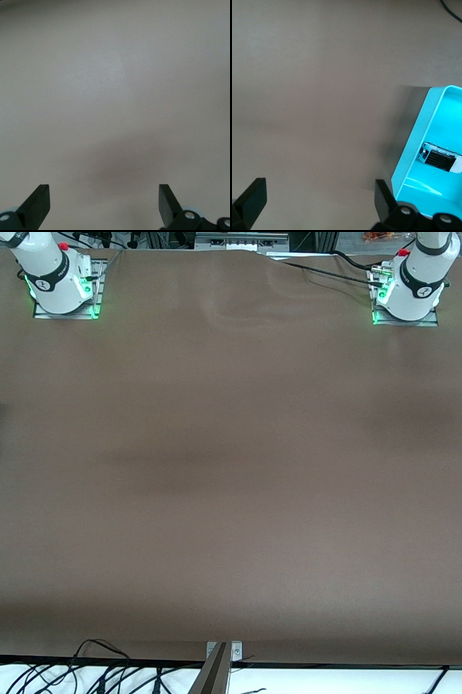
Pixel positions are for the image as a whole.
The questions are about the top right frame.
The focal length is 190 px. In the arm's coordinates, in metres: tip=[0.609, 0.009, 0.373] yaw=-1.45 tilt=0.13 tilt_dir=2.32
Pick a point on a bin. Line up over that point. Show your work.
Bin: pixel (415, 143)
Going straight down, the gripper lands at: (343, 110)
Offset right in the image: about 0.176 m
Offset up in the image: about -0.062 m
Image right, in the arm's axes = (cos(yaw), sin(yaw)) = (cos(-1.45), sin(-1.45)) = (0.121, -0.993)
Image up, in the arm's axes = (-sin(yaw), cos(yaw)) = (0.993, 0.121)
Move = offset right * image right + offset up * image up = 0.176 * (0.121, -0.993) + (-0.062) * (0.993, 0.121) = (-0.040, -0.182) m
New position = tip + move = (0.609, 0.009) + (-0.040, -0.182) = (0.569, -0.173) m
Length of the move = sqrt((-0.040)^2 + (-0.182)^2) = 0.186 m
Lined up before moving (within 0.02 m)? 0.186 >= 0.02, so no
